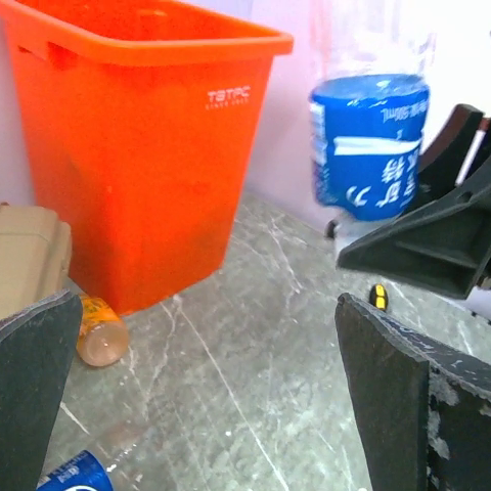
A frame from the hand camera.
<question>Suppose the small orange bottle seen at (103, 335) and the white-cap blue-label bottle seen at (368, 107) swapped positions. From the camera's view, which side of the small orange bottle seen at (103, 335) would the white-cap blue-label bottle seen at (368, 107) sit on, right or left?</question>
<answer>left</answer>
<question>To shrink the gap between the white-cap blue-label bottle seen at (368, 107) and the small orange bottle seen at (103, 335), which way in the picture should the white-cap blue-label bottle seen at (368, 107) be slid, left or right?</question>
<answer>left</answer>
<question>Of the statements the white-cap blue-label bottle seen at (368, 107) is nearer or the small orange bottle seen at (103, 335) is nearer, regarding closeness to the lens, which one is an error?</question>
<answer>the small orange bottle is nearer</answer>
<question>Would the white-cap blue-label bottle seen at (368, 107) need a longer hook than the small orange bottle seen at (103, 335) to pull it in to the camera?</question>
<answer>no</answer>
